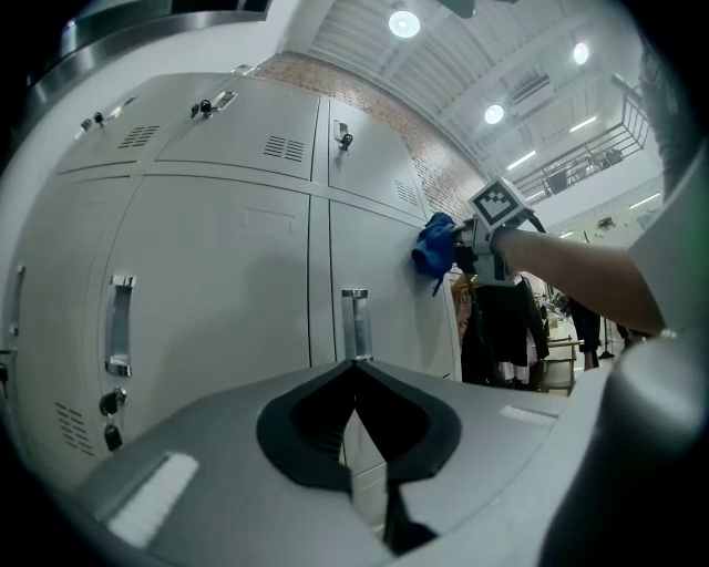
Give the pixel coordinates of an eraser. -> I don't see an eraser.
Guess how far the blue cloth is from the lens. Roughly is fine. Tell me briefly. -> From where the picture was taken, the blue cloth is about 29 cm away.
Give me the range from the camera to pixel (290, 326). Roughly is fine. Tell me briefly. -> From where the picture was taken, pixel (290, 326) is about 18 cm away.
